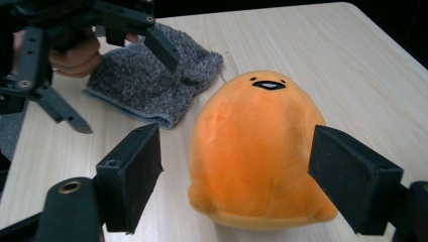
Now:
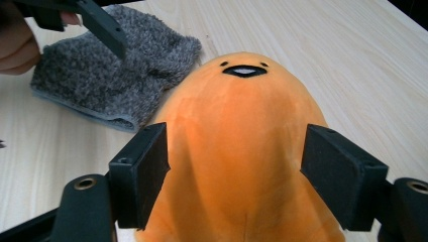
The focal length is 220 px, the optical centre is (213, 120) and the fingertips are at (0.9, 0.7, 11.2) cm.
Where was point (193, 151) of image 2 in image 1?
[233, 140]
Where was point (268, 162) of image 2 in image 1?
[286, 149]
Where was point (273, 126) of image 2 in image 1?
[290, 125]
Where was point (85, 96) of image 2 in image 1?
[130, 96]
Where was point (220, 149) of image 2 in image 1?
[254, 138]
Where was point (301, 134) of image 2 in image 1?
[309, 133]
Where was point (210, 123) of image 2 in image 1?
[246, 120]
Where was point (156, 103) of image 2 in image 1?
[187, 106]
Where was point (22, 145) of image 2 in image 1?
[76, 134]
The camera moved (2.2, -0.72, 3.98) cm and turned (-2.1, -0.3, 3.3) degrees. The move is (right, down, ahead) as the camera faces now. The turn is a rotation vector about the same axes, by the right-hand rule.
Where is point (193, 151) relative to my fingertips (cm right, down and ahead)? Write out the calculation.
Same point in image 1: (233, 140)
Lens distortion: small
Corrected for the turn = (233, 140) rotated by (2.1, 0.3, -3.3) degrees = (235, 131)
Shift in x = 235 - 193 = 42 px
Pixels from centre = 235 - 213 = 22 px
Depth = (focal length * move right - pixels from centre * move ahead) / shift = (220 * 2.2 - 22 * 3.98) / 42 = (484 - 87.56) / 42 = 396.44 / 42 = 9.4 cm
Right of the camera = (x - centre x) * depth / focal length = (193 - 213) * 9.4 / 220 = -0.9 cm
Down from the camera = (y - centre y) * depth / focal length = (151 - 120) * 9.4 / 220 = 1.3 cm
From the fingertips = (right, down, depth) - fingertips = (-0.9, 1.3, 9.4) - (0.9, 0.7, 11.2) = (-1.8, 0.6, -1.8) cm
Between the fingers? yes
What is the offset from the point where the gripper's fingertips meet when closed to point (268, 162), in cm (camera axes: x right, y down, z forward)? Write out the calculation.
Same point in image 1: (286, 149)
Lens distortion: small
Corrected for the turn = (286, 149) rotated by (2.1, 0.3, -3.3) degrees = (288, 137)
Shift in y = 137 - 162 = -25 px
Pixels from centre = 137 - 120 = 17 px
Depth = (focal length * move down - pixels from centre * move ahead) / shift = (220 * (-0.72) - 17 * 3.98) / (-25) = (-158.4 - 67.66) / (-25) = -226.06 / (-25) = 9.0 cm
Right of the camera = (x - centre x) * depth / focal length = (268 - 213) * 9.0 / 220 = 2.2 cm
Down from the camera = (y - centre y) * depth / focal length = (162 - 120) * 9.0 / 220 = 1.7 cm
From the fingertips = (right, down, depth) - fingertips = (2.2, 1.7, 9.0) - (0.9, 0.7, 11.2) = (1.3, 1.0, -2.2) cm
Between the fingers? yes
